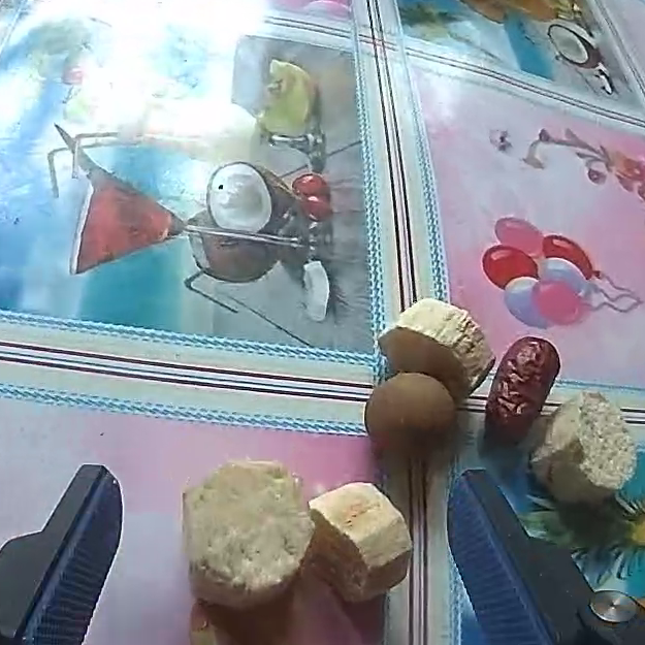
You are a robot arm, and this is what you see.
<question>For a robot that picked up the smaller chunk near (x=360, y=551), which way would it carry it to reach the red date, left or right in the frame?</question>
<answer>right</answer>
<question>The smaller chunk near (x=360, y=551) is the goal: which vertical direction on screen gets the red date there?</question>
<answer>down</answer>
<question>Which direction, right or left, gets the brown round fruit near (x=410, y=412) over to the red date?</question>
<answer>right</answer>
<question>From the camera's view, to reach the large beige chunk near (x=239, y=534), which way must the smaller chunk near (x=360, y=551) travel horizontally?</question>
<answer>left</answer>
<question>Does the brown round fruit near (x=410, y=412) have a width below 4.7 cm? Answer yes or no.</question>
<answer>yes</answer>
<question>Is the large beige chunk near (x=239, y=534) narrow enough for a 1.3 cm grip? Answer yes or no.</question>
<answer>no</answer>
